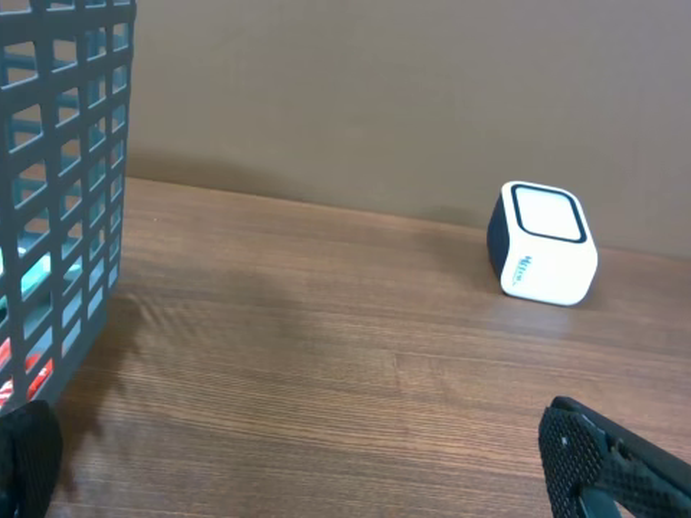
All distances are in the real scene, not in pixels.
Measured point to point, point [141, 335] and point [673, 173] are 653 millimeters apart.
Relative to the camera, point [673, 173] sits at a depth of 622 millimeters.
The segment joining point [287, 367] and point [665, 446] has a length of 280 millimeters.
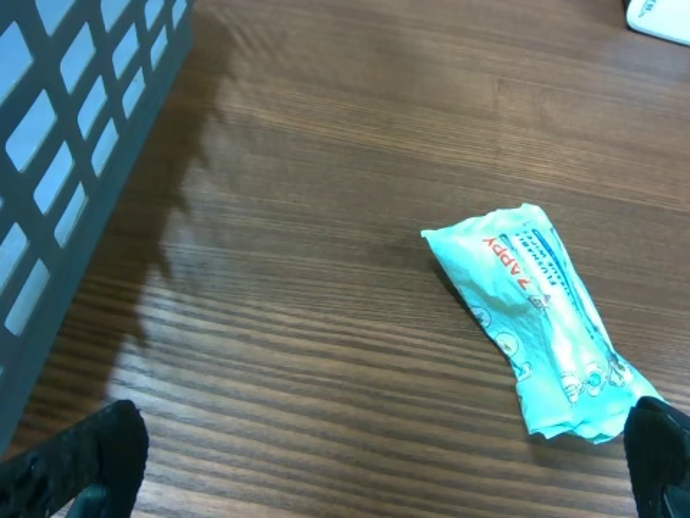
Measured point to point, point [94, 441] and point [99, 225] are 179 millimeters apart.
Relative to the camera, point [538, 102] sits at a depth of 341 millimeters.
The segment joining point [509, 462] and point [538, 102] has a length of 261 millimeters.
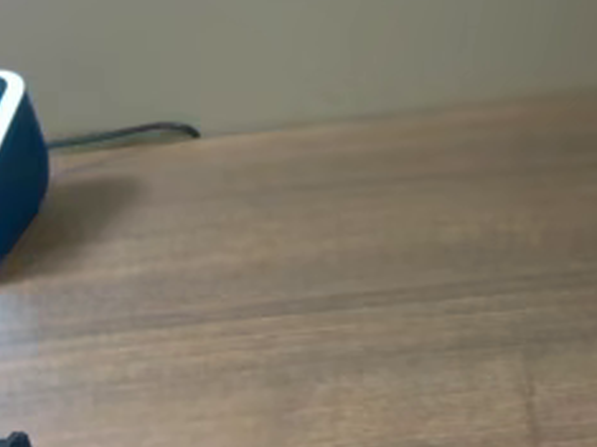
Measured point to point, point [562, 435] and point [237, 77] are 382 millimeters apart.
Relative to the camera, point [237, 77] sits at a depth of 615 millimeters.
The segment joining point [87, 113] and point [346, 158] has a length of 204 millimeters.
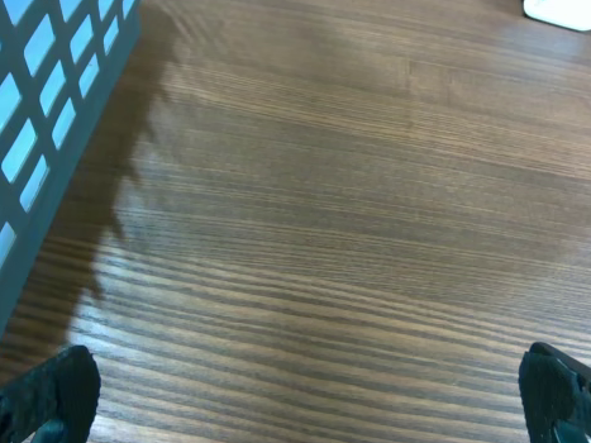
Measured point to point, point [434, 265] and point [242, 336] are 125 millimeters apart.
Relative to the camera, point [271, 19] sits at a depth of 363 millimeters.
The segment joining point [55, 284] and point [271, 19] has a length of 276 millimeters.
